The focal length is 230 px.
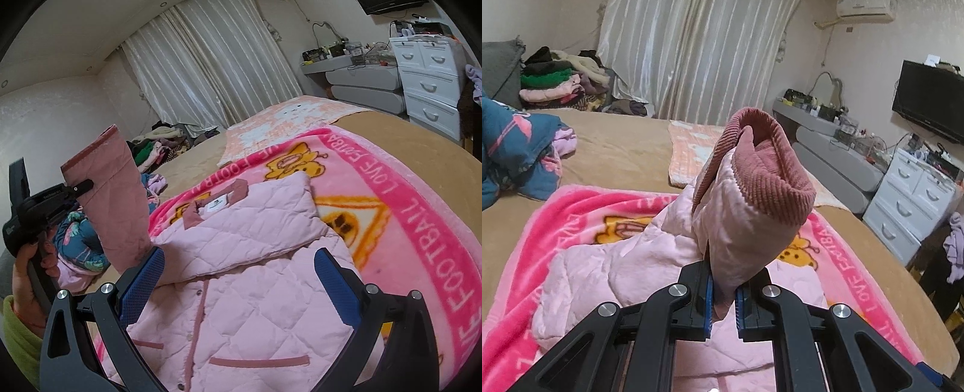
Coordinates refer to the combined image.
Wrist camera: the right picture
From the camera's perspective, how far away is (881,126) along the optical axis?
5.431ft

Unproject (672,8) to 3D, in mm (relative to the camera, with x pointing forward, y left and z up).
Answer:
(1822, 559, 2038)

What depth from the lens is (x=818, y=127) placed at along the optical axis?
2071 mm

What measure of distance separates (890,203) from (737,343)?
1.520 meters

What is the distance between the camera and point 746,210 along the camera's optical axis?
0.238ft

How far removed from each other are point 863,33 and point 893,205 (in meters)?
1.971

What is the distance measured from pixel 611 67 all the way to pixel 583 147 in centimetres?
174.8

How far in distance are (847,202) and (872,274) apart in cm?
118.8

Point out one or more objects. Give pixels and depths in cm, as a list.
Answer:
- grey dresser [834, 156]: 179.4 cm
- light pink mat [690, 148]: 114.4 cm

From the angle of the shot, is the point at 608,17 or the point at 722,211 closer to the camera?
the point at 722,211

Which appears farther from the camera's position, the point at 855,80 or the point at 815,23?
the point at 815,23

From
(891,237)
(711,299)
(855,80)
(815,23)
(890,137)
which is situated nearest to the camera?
(711,299)

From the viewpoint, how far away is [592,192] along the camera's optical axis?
1.933ft

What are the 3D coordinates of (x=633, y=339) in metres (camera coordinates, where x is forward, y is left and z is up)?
(0.062, 0.031, -0.049)

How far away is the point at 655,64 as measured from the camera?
2167 mm

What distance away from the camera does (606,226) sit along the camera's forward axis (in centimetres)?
51.0

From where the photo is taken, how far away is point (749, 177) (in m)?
0.075

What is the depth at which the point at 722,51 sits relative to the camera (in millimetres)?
2260
